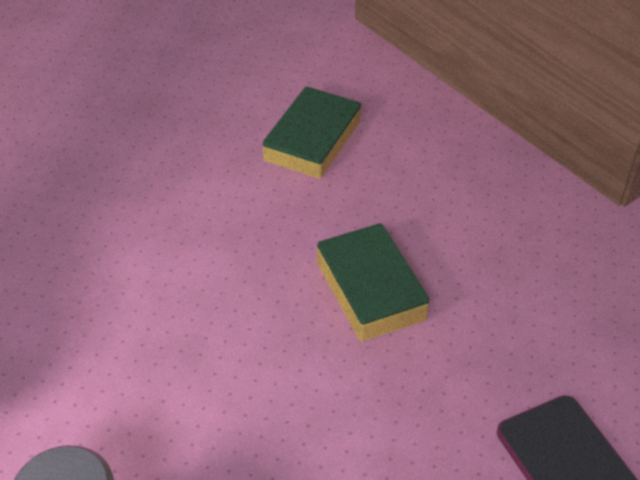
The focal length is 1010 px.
1. how far away is the sponge at x=372, y=281 from the camera in this shot
A. 34.6 in
B. 15.0 in
C. 22.8 in
A. 34.6 in
2. how far away is pixel x=6, y=13 from the camera in this shot
A. 47.5 in
B. 23.5 in
C. 33.4 in
D. 67.5 in
A. 47.5 in
3. how far away is pixel x=515, y=95 from the camera in this shot
A. 40.7 in
B. 23.5 in
A. 40.7 in
4. how far away is pixel x=297, y=147 from the camera in this shot
A. 86.7 in
B. 128.3 in
C. 39.6 in
D. 58.5 in
C. 39.6 in
5. how far away is pixel x=505, y=1 from the camera in this shot
A. 38.6 in
B. 82.8 in
C. 18.0 in
A. 38.6 in
6. how far away is pixel x=270, y=157 from the camera in this shot
A. 40.1 in
B. 80.9 in
C. 19.9 in
D. 9.9 in
A. 40.1 in
7. distance camera pixel x=92, y=461
A. 25.7 in
B. 15.0 in
C. 8.7 in
A. 25.7 in
8. How far away does pixel x=395, y=338 sit from the point where this was shot?
A. 126.2 in
B. 241.6 in
C. 65.9 in
D. 34.4 in
D. 34.4 in
